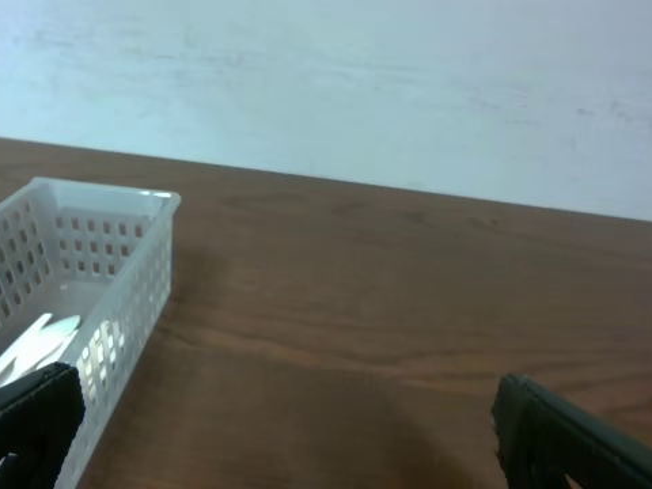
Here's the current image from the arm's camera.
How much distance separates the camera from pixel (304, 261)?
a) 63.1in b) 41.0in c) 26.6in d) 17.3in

d

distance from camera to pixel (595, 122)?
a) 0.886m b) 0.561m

b

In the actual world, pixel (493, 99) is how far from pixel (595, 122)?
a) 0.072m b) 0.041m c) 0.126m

c

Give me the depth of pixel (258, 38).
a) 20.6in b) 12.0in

a

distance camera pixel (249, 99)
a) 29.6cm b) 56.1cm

b

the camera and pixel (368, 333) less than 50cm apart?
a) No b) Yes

b

